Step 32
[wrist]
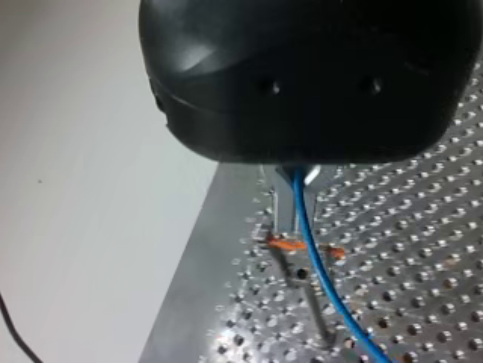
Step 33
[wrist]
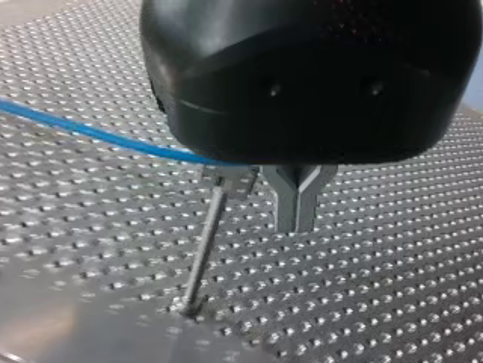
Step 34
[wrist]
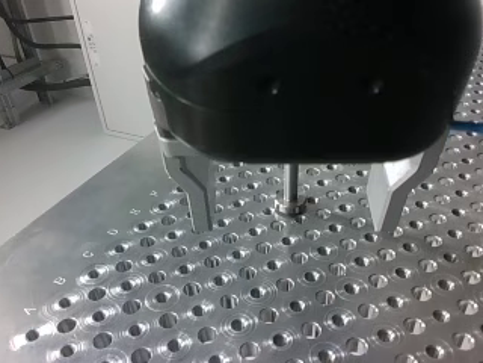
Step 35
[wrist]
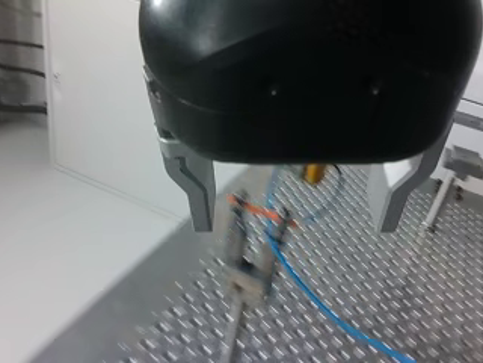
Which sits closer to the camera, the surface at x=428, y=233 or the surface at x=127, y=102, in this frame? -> the surface at x=428, y=233
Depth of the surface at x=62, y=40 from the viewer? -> approximately 1508 mm
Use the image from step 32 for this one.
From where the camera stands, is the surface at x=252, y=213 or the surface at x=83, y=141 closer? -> the surface at x=252, y=213
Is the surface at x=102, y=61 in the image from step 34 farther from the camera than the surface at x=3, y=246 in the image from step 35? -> yes
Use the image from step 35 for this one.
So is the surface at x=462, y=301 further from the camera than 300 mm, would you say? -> yes
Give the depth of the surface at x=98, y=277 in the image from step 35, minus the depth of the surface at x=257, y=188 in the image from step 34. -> 1060 mm
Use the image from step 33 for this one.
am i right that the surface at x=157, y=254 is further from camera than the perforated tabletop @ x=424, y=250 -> no
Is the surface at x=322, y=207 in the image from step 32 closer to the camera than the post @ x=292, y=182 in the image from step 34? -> no
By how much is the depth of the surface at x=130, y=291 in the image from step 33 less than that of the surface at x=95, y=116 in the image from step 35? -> 1287 mm
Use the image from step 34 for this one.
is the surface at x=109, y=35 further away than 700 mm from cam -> yes
